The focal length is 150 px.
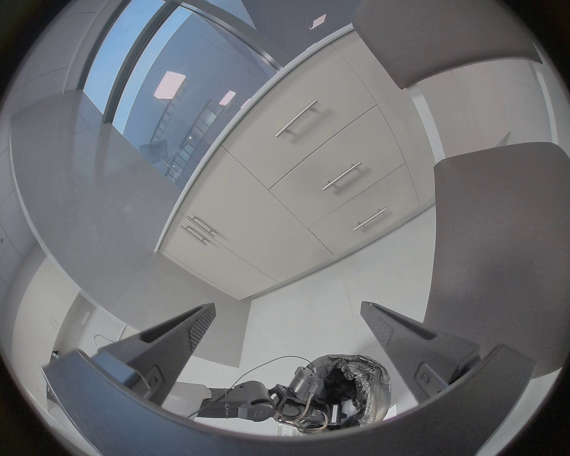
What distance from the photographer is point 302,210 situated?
22.63 inches

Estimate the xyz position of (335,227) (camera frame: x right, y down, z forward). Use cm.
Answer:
(21.1, -0.5, 61.7)

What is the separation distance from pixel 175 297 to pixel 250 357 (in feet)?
1.891

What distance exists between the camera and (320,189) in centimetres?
52.0

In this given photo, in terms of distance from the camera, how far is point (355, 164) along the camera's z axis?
0.435 meters

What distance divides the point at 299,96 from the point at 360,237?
586 mm

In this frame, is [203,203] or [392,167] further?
[203,203]

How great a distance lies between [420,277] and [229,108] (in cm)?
123.3

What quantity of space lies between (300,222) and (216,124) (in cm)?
76.7

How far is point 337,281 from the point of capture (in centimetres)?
74.4

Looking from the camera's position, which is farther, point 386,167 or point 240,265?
point 240,265

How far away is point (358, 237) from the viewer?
0.645m

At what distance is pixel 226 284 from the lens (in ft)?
3.100

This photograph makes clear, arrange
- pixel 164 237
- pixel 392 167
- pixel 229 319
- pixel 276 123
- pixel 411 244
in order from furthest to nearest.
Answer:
pixel 229 319 → pixel 164 237 → pixel 411 244 → pixel 392 167 → pixel 276 123

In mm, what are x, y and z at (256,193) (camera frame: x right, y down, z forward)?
(-103, -126, 542)

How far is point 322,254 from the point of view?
0.719 metres

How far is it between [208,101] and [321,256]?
3.621 ft

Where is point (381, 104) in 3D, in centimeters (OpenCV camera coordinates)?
(28.7, -36.6, 32.7)

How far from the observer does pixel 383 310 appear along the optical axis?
7.3 centimetres

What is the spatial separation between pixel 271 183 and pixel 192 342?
50.2cm

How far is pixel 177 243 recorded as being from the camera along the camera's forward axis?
0.733 metres

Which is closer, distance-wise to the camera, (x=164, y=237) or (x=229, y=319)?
(x=164, y=237)

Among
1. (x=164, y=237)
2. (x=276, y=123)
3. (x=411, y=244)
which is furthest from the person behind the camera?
(x=164, y=237)
